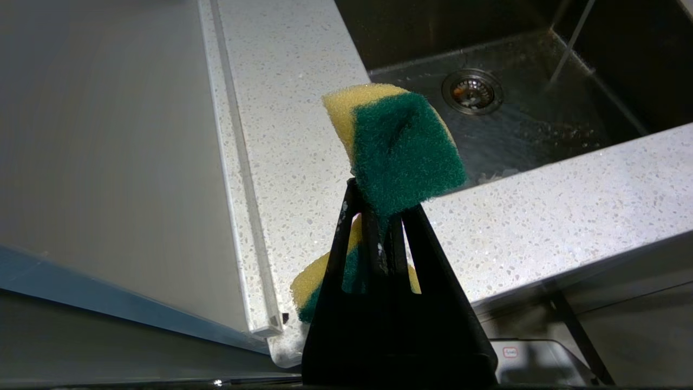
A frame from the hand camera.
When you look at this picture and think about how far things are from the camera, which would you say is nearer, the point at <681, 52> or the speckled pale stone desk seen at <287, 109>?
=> The speckled pale stone desk seen at <287, 109>.
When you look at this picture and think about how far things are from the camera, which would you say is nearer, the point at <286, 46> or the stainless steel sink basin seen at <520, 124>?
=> The point at <286, 46>.
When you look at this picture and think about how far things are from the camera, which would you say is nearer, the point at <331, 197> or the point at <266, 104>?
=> The point at <331, 197>.
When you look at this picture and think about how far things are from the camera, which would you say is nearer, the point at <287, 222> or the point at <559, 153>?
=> The point at <287, 222>.
